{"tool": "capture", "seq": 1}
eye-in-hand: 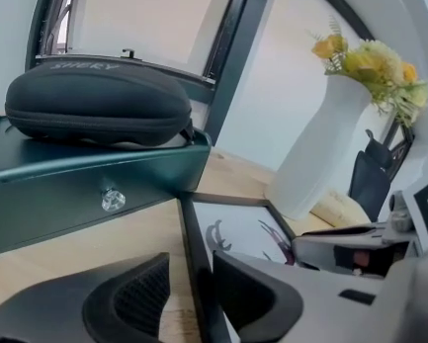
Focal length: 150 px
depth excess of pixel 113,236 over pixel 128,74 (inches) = 1.0
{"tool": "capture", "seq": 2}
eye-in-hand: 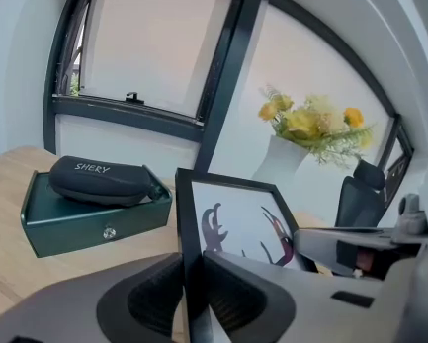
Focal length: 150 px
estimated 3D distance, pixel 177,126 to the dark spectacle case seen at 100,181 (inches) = 22.7
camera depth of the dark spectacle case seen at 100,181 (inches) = 6.3
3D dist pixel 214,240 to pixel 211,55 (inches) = 35.0
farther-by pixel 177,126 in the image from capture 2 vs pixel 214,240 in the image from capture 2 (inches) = 22.2
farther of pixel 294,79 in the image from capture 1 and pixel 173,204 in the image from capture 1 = pixel 294,79 in the image from capture 1
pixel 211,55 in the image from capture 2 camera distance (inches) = 27.5
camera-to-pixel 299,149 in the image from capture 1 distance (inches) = 8.7
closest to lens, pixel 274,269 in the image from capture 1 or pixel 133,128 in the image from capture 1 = pixel 274,269 in the image from capture 1
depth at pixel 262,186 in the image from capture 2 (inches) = 7.7
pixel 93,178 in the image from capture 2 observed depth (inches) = 6.2
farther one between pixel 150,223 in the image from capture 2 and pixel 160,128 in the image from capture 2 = pixel 160,128 in the image from capture 2
